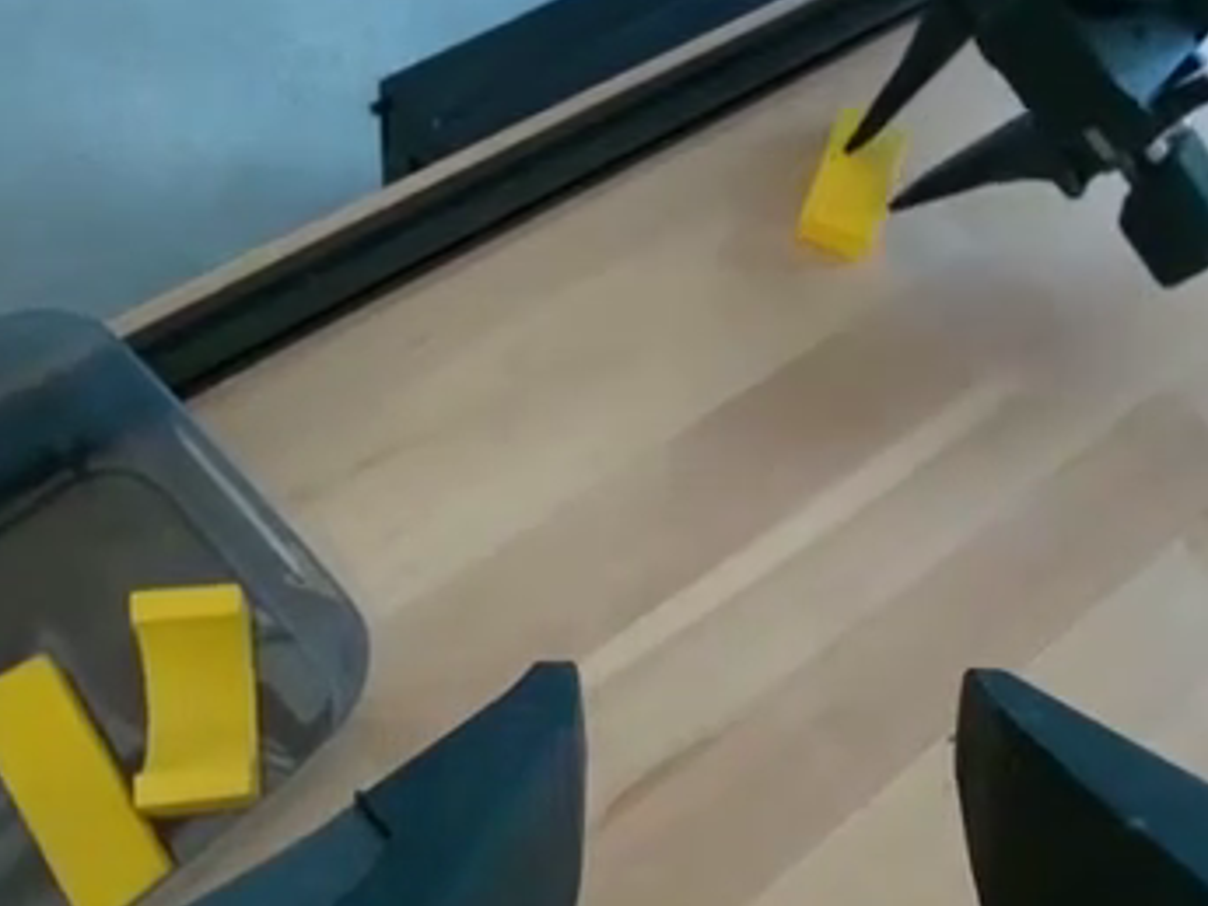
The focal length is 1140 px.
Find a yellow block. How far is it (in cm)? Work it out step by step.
Location: (50, 757)
Edges: (4, 673), (130, 899)
Span in the image = sqrt((130 - 4)**2 + (899 - 673)**2) = 259 px
Real span ~ 7.3 cm
Depth = focal length * real span / span in the image = 1140 * 7.3 / 259 = 32.1 cm
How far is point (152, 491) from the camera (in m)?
0.360
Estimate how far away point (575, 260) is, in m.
0.421
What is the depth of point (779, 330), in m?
0.431
